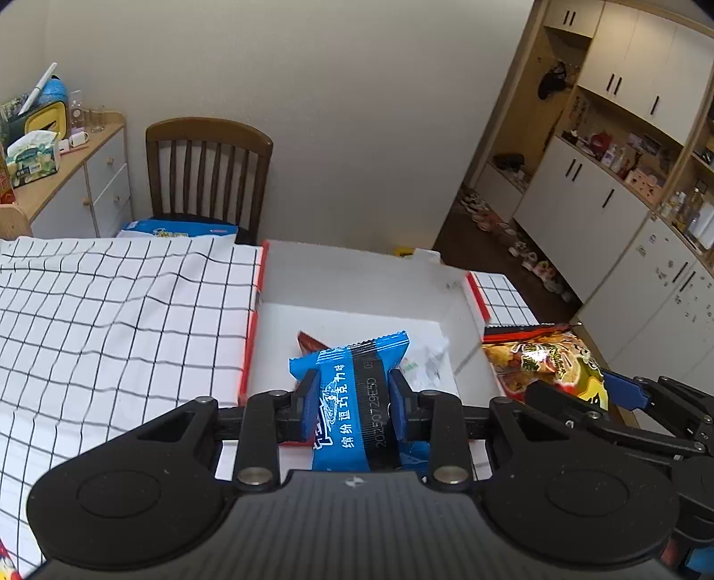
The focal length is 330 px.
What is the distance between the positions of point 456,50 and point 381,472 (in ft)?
3.935

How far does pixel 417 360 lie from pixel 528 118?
118.50 inches

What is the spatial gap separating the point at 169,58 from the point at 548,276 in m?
2.487

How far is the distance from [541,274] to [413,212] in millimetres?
1413

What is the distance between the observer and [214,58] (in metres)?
0.732

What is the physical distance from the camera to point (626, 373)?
4.664 ft

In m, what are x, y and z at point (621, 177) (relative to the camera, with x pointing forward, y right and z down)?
(1.619, 1.834, -0.823)

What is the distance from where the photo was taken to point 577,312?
183.9 centimetres

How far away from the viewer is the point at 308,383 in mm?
126

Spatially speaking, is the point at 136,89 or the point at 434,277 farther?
the point at 136,89

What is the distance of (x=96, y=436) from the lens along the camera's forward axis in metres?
0.250

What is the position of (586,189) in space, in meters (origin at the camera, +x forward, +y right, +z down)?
(1.714, 1.528, -0.714)

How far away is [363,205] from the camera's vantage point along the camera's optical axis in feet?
4.094

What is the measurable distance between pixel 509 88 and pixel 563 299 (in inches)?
72.07

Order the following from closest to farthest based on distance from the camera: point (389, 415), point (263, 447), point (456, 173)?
point (263, 447) → point (389, 415) → point (456, 173)

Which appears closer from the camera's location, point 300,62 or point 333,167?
point 300,62

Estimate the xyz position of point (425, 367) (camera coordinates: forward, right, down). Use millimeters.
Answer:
(386, 86, 83)

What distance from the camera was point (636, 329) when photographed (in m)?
1.384

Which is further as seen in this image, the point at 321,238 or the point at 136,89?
the point at 321,238

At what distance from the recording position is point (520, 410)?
3.43 inches

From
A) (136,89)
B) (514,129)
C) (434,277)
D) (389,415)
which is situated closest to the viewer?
(389,415)

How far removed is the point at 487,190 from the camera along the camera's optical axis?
2727 millimetres

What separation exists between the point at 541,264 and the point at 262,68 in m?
2.195
